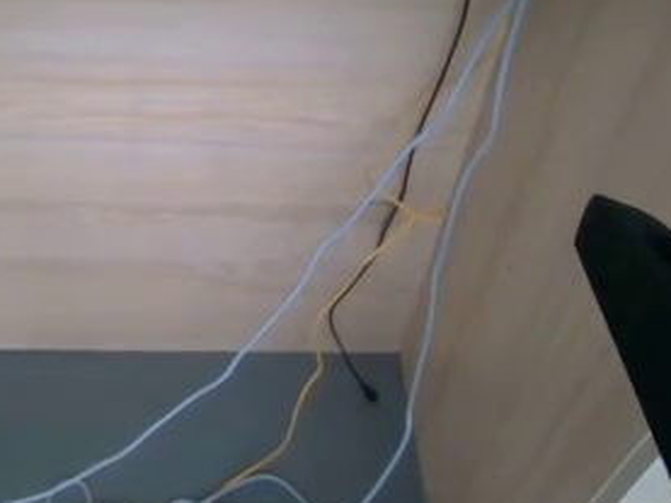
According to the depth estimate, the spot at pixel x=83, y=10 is 0.881 m from the camera.
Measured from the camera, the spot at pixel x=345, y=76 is 0.990 m away.
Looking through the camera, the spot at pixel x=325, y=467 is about 1.237 m away.
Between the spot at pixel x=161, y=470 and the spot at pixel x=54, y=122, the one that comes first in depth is the spot at pixel x=54, y=122.
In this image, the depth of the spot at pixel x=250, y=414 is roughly 1.271 m.
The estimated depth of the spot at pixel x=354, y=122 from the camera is 1.040 m.
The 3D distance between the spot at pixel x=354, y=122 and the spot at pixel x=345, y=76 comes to 0.071 m.
